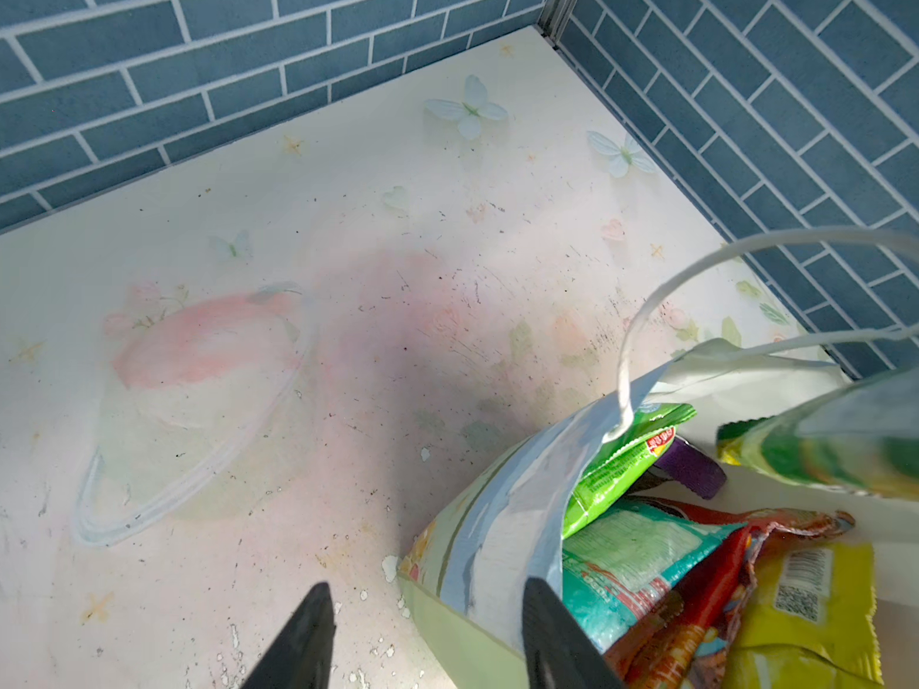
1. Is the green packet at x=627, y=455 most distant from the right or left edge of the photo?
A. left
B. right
A.
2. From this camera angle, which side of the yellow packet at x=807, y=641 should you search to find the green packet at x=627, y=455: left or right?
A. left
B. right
A.
